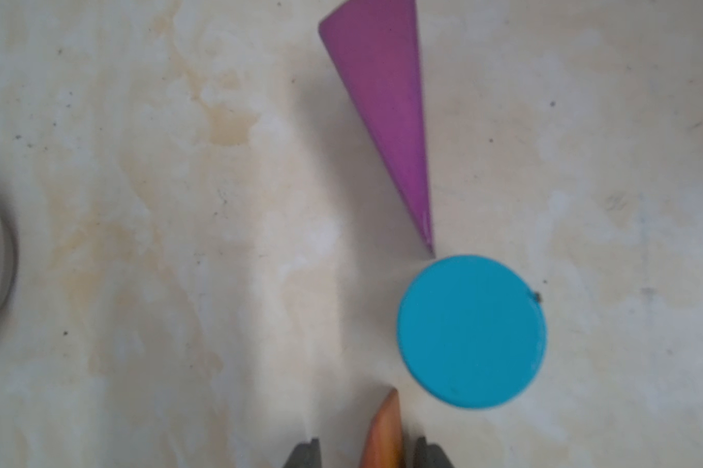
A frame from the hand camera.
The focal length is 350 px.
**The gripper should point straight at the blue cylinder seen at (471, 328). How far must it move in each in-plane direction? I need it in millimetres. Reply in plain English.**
In the wrist camera view, aligning the jaws with the blue cylinder seen at (471, 328) takes a move of 22 mm to the right and 46 mm up.

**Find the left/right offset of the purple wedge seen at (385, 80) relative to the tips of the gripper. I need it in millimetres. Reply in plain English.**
Centering the tool tip on the purple wedge seen at (385, 80) calls for a sideways translation of 6 mm to the right.

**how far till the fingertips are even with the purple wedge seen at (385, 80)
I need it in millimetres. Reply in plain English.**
The approach depth from the fingertips to the purple wedge seen at (385, 80) is about 25 mm.

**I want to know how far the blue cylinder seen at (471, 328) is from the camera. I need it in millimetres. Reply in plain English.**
The picture puts the blue cylinder seen at (471, 328) at a depth of 68 mm.

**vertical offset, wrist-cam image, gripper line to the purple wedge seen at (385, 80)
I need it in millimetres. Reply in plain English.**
The gripper's vertical error to the purple wedge seen at (385, 80), expressed in its own frame, is 86 mm up.

